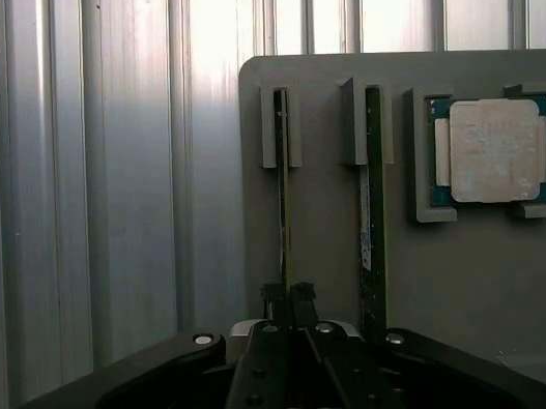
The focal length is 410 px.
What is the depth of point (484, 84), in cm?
18.2
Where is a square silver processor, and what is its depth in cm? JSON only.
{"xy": [496, 149], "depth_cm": 16.9}
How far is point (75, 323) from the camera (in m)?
0.189
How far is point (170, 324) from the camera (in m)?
0.189
